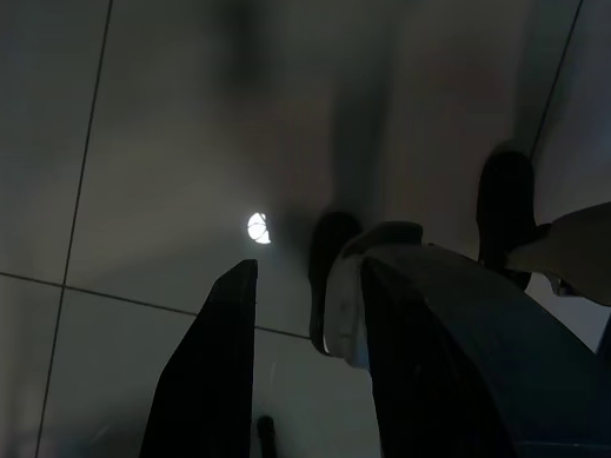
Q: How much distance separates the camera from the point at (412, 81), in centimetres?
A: 59.5
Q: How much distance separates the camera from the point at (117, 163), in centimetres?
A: 57.9
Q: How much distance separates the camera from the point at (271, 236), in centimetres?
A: 60.9
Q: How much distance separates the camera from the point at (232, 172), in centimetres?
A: 59.2
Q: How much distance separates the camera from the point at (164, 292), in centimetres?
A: 61.4
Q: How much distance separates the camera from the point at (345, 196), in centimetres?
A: 60.9
